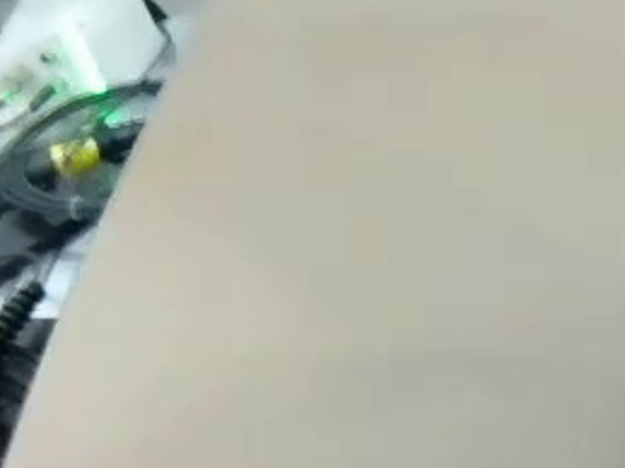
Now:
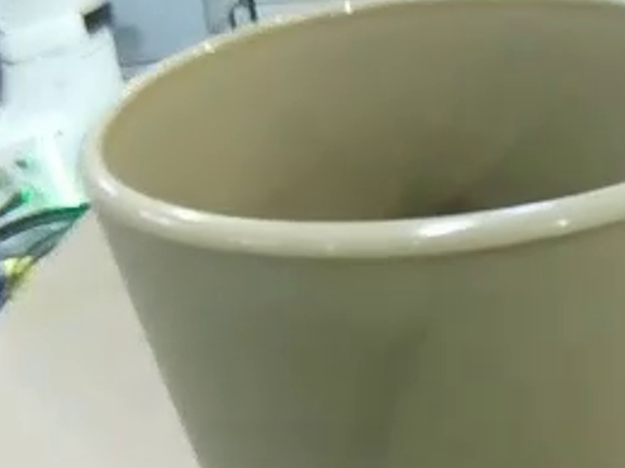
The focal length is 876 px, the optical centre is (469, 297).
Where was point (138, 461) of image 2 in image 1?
[325, 238]
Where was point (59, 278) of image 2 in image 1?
[171, 123]
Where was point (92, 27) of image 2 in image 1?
out of view
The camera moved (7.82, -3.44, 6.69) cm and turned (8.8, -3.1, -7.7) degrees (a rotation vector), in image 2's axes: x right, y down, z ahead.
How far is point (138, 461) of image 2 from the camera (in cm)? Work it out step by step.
Same point in image 1: (325, 238)
Lens distortion: too large to triangulate
Depth ≈ 29.4 cm
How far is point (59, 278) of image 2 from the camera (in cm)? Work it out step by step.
Same point in image 1: (171, 123)
Lens distortion: too large to triangulate
Depth ≈ 40.9 cm
